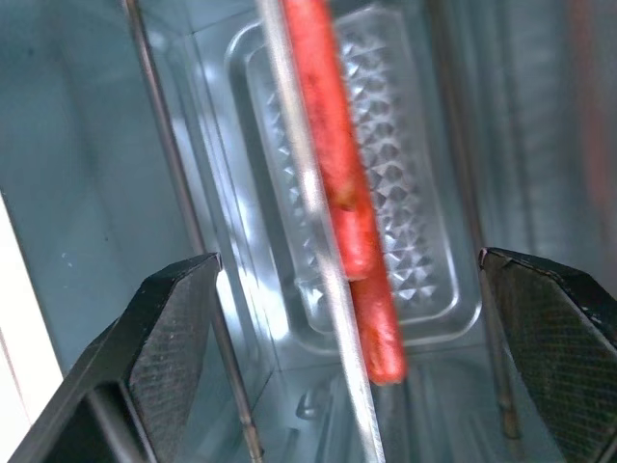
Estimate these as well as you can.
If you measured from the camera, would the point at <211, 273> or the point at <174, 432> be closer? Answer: the point at <174, 432>
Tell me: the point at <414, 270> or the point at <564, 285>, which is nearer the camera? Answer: the point at <564, 285>
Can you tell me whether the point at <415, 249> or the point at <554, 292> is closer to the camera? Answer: the point at <554, 292>
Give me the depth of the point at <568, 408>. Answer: 6.8 centimeters
